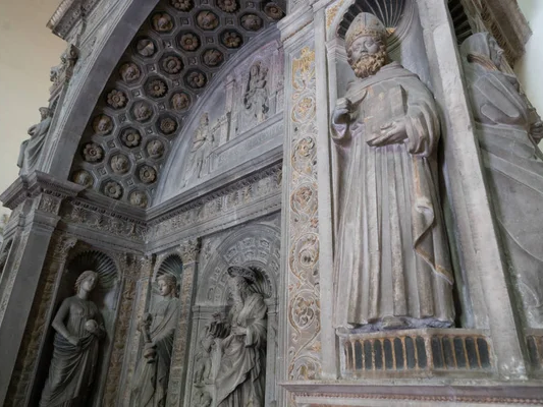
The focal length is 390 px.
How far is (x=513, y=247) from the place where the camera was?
5.59ft

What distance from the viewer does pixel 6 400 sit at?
477cm

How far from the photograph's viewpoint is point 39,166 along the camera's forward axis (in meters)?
6.07

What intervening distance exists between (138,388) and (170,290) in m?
1.30

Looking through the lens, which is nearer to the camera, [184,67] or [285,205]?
[285,205]

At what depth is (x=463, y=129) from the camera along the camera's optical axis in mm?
1957

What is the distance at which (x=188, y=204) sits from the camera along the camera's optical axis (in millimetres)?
5889

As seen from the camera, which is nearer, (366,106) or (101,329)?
(366,106)

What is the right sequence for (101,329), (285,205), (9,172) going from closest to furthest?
(285,205) → (101,329) → (9,172)

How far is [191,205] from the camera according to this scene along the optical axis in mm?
5876

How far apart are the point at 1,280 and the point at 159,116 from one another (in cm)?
337

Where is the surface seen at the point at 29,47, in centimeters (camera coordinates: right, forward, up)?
(-659, 1070, 425)

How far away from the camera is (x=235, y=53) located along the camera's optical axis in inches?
253

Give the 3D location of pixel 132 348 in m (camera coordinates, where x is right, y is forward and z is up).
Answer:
(-2.07, 5.83, -2.17)

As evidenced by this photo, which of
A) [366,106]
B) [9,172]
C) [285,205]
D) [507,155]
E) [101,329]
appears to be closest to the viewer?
[507,155]

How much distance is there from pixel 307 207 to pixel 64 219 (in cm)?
462

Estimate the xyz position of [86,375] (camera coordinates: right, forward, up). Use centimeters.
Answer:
(-252, 533, -235)

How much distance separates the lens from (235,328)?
4.19 metres

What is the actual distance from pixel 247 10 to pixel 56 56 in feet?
25.8

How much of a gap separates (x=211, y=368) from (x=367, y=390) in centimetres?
314

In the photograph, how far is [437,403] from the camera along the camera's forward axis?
1.56 m

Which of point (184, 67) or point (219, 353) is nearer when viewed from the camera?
point (219, 353)

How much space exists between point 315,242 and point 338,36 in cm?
160
